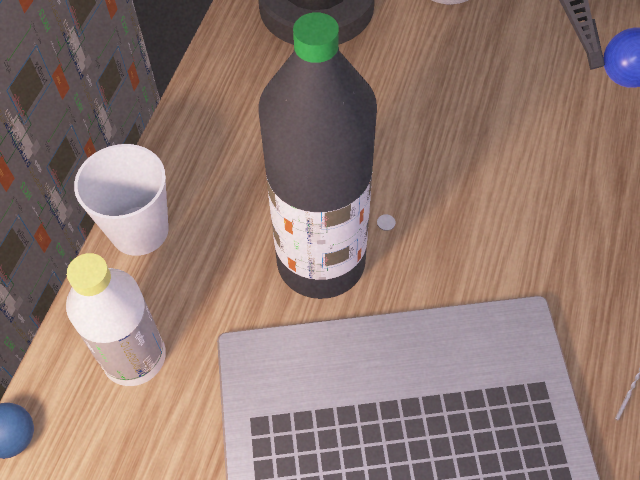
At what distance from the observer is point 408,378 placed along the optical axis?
2.371 ft

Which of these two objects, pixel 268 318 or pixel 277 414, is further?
pixel 268 318

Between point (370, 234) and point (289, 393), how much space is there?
18.8 centimetres

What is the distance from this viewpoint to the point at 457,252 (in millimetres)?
801

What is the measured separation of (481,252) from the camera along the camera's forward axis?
0.801 meters

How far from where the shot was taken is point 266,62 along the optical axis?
3.056 feet

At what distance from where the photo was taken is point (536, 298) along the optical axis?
2.498 feet

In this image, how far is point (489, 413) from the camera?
0.705 meters

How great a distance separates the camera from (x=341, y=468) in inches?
26.89

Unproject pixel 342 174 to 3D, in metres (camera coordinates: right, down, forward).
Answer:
(0.017, -0.049, 0.605)

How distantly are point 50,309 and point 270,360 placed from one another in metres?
0.222

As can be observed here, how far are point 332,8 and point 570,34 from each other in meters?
0.281

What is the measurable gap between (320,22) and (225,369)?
0.337 meters

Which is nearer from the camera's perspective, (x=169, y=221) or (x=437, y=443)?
(x=437, y=443)

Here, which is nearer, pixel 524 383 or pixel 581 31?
pixel 581 31

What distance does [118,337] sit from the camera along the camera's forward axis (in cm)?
64.7

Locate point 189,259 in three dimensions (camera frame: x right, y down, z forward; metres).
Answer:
(-0.129, 0.019, 0.801)
